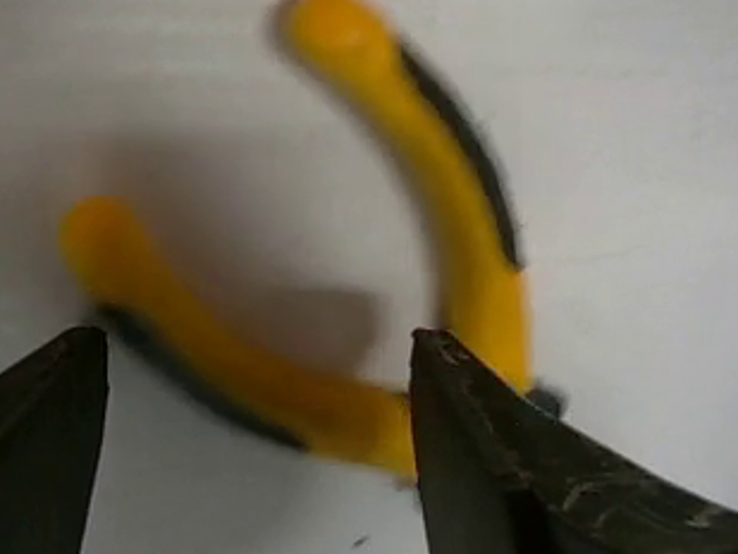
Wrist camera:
real distance the spot at pixel (87,118) to the yellow-and-black-handled pliers at (450,163) (cm) = 5.4
the yellow-and-black-handled pliers at (450,163)/the spot at pixel (581,505) farther from lens = yellow-and-black-handled pliers at (450,163)
the spot at pixel (457,359) depth value (cm) = 12.7
farthest of the spot at pixel (87,118) and the spot at pixel (385,502) = spot at pixel (385,502)
lens-to-spot at pixel (103,516) distance (cm) = 16.7
3D distance between the spot at pixel (103,516) and the spot at pixel (581,505) (cm) = 11.1
lens-to-spot at pixel (302,268) distance (cm) = 15.5
3D dist the spot at pixel (385,502) to the spot at pixel (302,268) (cm) = 6.2
